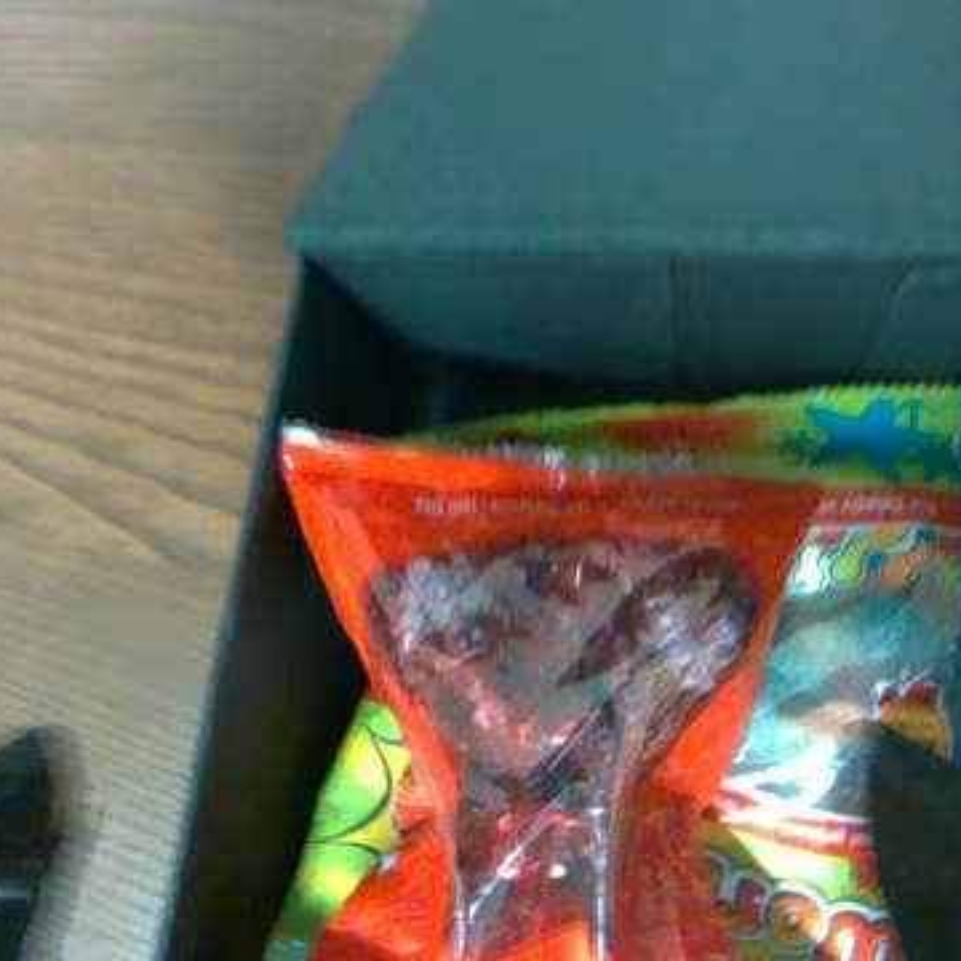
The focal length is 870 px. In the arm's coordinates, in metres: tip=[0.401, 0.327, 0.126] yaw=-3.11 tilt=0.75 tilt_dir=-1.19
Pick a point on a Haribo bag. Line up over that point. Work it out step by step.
Haribo bag: at (556, 596)
Where the gripper would land: (552, 766)
Gap right in the picture ≈ 0.003 m
Gap up in the picture ≈ 0.029 m
Picture right, in the arm's axes = (cos(yaw), sin(yaw)) = (cos(-3.11), sin(-3.11)) = (-1.000, -0.032)
Picture up, in the arm's axes = (-sin(yaw), cos(yaw)) = (0.032, -1.000)
Move = gap right * picture right + gap up * picture up = 0.003 * (-1.000, -0.032) + 0.029 * (0.032, -1.000) = (-0.002, -0.029) m
Target = tip + move = (0.401, 0.327) + (-0.002, -0.029) = (0.399, 0.298) m
Length of the move = sqrt((-0.002)^2 + (-0.029)^2) = 0.029 m
Lined up to begin with (within 0.02 m)? 0.029 >= 0.02, so no
